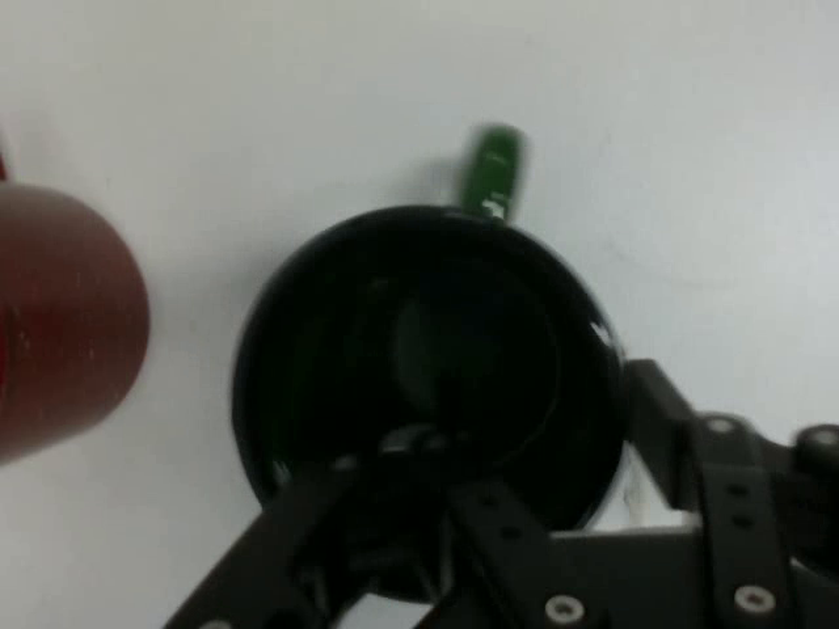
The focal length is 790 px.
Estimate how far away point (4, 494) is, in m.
0.28
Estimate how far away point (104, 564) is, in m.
0.28
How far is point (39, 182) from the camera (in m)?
0.26
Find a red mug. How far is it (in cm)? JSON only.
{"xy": [59, 316], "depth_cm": 20.9}
